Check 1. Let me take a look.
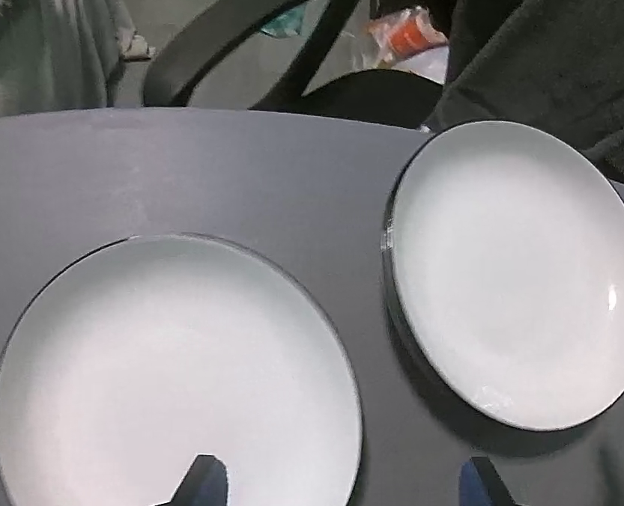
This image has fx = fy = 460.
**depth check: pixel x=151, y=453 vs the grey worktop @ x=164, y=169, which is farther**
The grey worktop @ x=164, y=169.

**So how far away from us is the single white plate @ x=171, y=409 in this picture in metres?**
0.204 m.

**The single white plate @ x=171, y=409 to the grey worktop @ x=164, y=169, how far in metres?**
0.130 m.

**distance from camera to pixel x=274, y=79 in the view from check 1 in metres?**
1.095 m.

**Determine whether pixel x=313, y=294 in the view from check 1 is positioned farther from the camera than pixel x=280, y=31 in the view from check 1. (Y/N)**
N.

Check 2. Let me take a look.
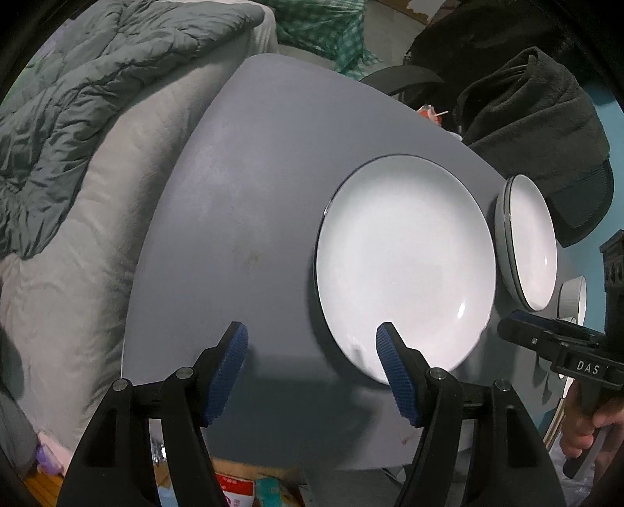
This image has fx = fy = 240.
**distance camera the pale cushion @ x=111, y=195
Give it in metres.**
0.332 m.

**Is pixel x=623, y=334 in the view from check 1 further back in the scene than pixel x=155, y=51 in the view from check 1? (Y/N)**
N.

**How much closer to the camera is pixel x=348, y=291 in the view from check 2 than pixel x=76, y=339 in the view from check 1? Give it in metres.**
0.039 m.

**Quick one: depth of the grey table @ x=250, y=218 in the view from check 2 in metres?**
0.159 m.

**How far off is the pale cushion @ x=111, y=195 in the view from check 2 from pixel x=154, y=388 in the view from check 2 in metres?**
0.462 m.

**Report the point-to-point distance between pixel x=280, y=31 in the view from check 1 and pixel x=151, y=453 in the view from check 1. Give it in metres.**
1.173 m.

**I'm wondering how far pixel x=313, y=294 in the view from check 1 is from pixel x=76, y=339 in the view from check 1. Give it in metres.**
0.122 m.

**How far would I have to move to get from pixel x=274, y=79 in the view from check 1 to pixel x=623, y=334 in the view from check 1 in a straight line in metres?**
1.032 m.

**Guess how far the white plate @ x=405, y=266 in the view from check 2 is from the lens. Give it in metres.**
0.178 m.

